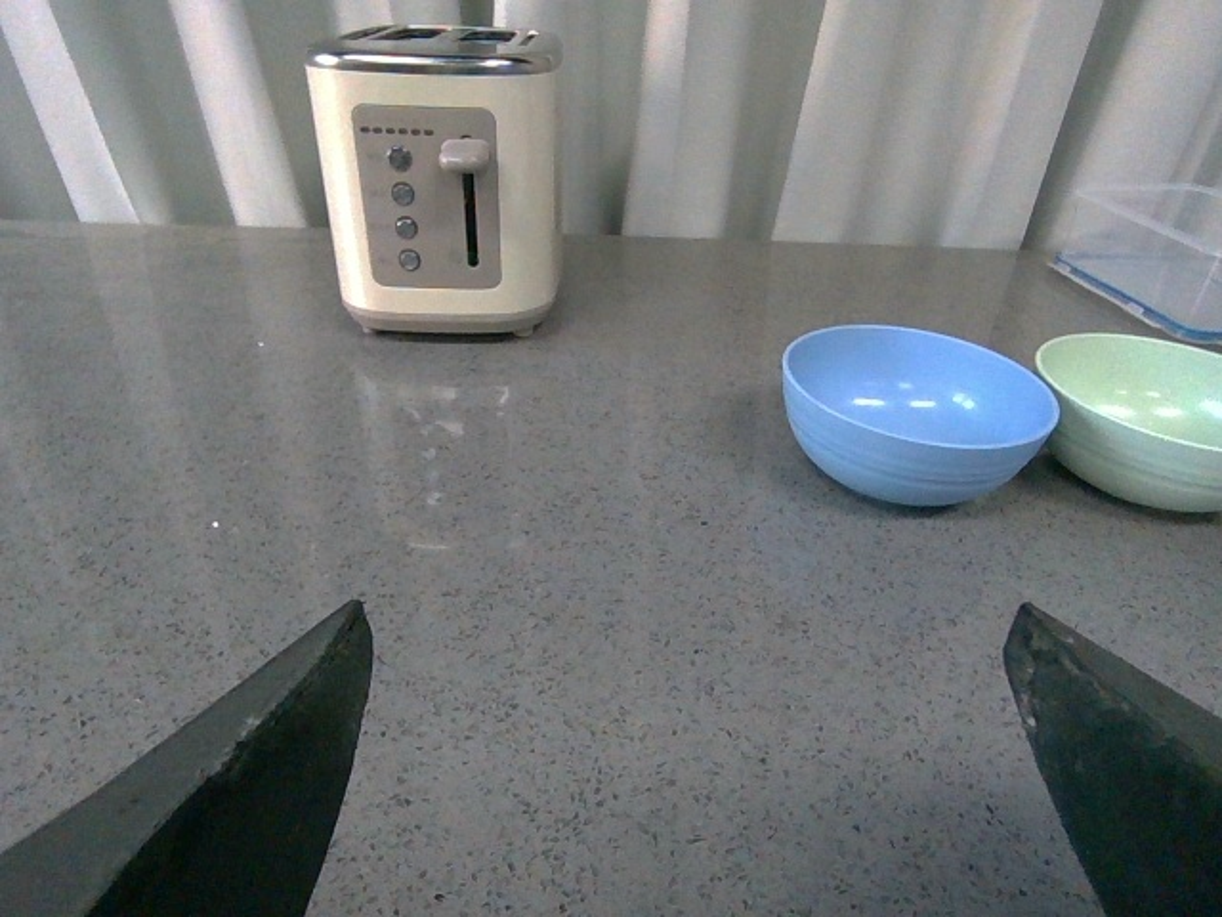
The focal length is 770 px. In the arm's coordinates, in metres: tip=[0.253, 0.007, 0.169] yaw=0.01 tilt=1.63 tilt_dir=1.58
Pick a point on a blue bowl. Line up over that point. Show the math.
Blue bowl: pixel (917, 409)
Spot straight below the gripper: below the image
Offset right in the image ≈ 0.174 m
Offset up in the image ≈ 0.327 m
Image right, in the arm's axes = (cos(yaw), sin(yaw)) = (cos(0.01), sin(0.01)) = (1.000, 0.010)
Image up, in the arm's axes = (-sin(yaw), cos(yaw)) = (-0.010, 1.000)
Move = offset right × image right + offset up × image up = 0.174 × (1.000, 0.010) + 0.327 × (-0.010, 1.000) = (0.171, 0.329) m
Target = tip + move = (0.253, 0.007) + (0.171, 0.329) = (0.424, 0.336) m
Length of the move = √(0.171² + 0.329²) = 0.371 m
Lined up before moving (within 0.02 m)? 0.371 ≥ 0.02, so no
